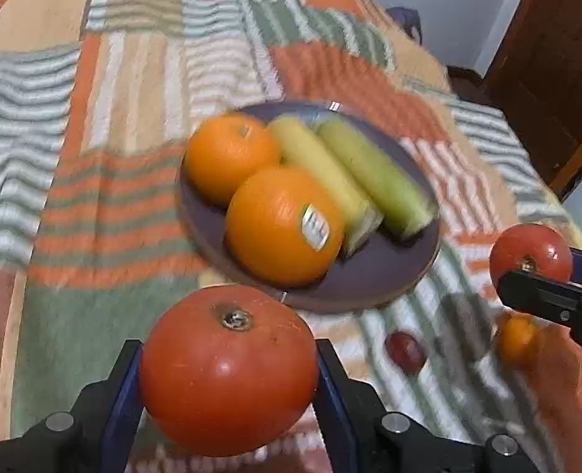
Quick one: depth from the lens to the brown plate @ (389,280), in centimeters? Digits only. 23.8
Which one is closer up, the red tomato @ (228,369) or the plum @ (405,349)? red tomato
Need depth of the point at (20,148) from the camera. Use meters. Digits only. 0.244
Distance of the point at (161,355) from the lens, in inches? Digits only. 3.4
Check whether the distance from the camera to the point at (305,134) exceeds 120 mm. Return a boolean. true
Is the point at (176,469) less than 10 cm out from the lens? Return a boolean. false
